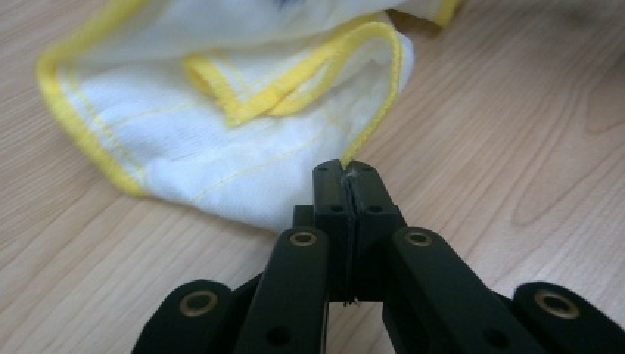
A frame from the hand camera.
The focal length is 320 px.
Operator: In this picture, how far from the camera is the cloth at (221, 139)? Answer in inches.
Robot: 5 inches
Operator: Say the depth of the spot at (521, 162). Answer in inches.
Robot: 5 inches
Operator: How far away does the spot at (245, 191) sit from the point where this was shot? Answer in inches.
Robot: 4 inches
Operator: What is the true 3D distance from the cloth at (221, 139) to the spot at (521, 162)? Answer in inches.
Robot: 5 inches
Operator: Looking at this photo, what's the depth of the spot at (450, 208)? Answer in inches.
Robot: 5 inches
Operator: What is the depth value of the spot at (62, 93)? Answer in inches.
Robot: 4 inches
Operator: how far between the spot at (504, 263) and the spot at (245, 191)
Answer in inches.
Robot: 4 inches
